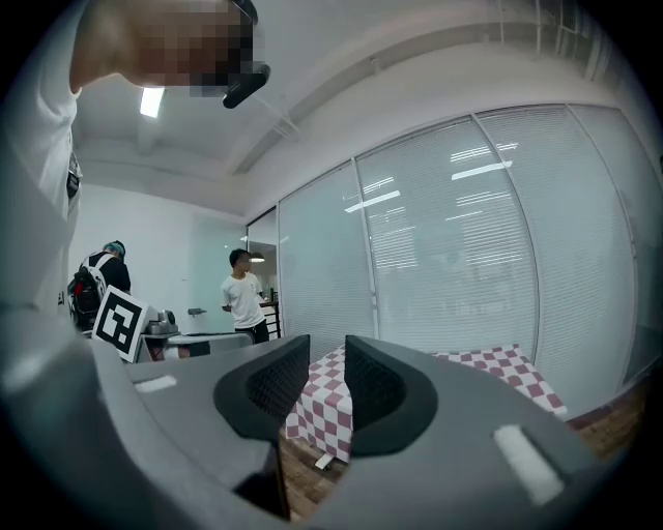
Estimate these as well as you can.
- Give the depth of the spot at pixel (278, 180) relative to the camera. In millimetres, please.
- 1901mm
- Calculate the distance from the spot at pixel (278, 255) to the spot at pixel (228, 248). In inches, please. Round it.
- 39in
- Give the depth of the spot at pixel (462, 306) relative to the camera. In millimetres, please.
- 755mm
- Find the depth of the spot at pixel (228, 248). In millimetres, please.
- 2109mm
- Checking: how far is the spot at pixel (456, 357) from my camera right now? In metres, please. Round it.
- 0.66m
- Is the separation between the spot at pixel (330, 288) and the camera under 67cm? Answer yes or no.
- no
